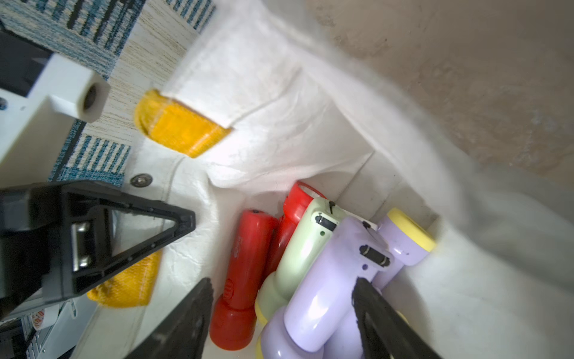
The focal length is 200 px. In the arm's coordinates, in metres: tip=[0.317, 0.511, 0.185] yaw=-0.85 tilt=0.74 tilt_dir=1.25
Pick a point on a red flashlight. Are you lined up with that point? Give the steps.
Red flashlight: pixel (245, 264)
Spot straight below the gripper: (314, 268)
Error right in the picture ≈ -0.079 m
Error up in the picture ≈ -0.012 m
Picture right, in the arm's axes = (cos(yaw), sin(yaw)) = (cos(-0.85), sin(-0.85)) = (0.660, -0.751)
Picture up, in the arm's axes = (-sin(yaw), cos(yaw)) = (0.751, 0.660)
Move = error right × picture right + error up × picture up = -0.079 × (0.660, -0.751) + (-0.012) × (0.751, 0.660) = (-0.061, 0.051) m
New position = tip + move = (0.317, 0.511) + (-0.061, 0.051) = (0.256, 0.562) m
Distance to move = √((-0.061)² + 0.051²) = 0.080 m
Lined up (within 0.02 m)? 0.080 ≥ 0.02, so no
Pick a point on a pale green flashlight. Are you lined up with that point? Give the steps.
Pale green flashlight: pixel (297, 248)
Spot straight below the gripper: (314, 268)
Error right in the picture ≈ -0.022 m
Error up in the picture ≈ 0.008 m
Picture right, in the arm's axes = (cos(yaw), sin(yaw)) = (cos(-0.85), sin(-0.85)) = (0.660, -0.751)
Picture up, in the arm's axes = (-sin(yaw), cos(yaw)) = (0.751, 0.660)
Move = error right × picture right + error up × picture up = -0.022 × (0.660, -0.751) + 0.008 × (0.751, 0.660) = (-0.009, 0.022) m
New position = tip + move = (0.317, 0.511) + (-0.009, 0.022) = (0.308, 0.533) m
Distance to move = √((-0.009)² + 0.022²) = 0.024 m
Lined up (within 0.02 m)? 0.024 ≥ 0.02, so no
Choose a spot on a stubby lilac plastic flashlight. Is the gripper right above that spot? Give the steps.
Stubby lilac plastic flashlight: pixel (328, 280)
Spot straight below the gripper: (314, 268)
Error right in the picture ≈ 0.010 m
Error up in the picture ≈ -0.005 m
Picture right, in the arm's axes = (cos(yaw), sin(yaw)) = (cos(-0.85), sin(-0.85)) = (0.660, -0.751)
Picture up, in the arm's axes = (-sin(yaw), cos(yaw)) = (0.751, 0.660)
Move = error right × picture right + error up × picture up = 0.010 × (0.660, -0.751) + (-0.005) × (0.751, 0.660) = (0.003, -0.011) m
New position = tip + move = (0.317, 0.511) + (0.003, -0.011) = (0.320, 0.500) m
Distance to move = √(0.003² + (-0.011)²) = 0.011 m
Lined up (within 0.02 m)? 0.011 < 0.02, so yes
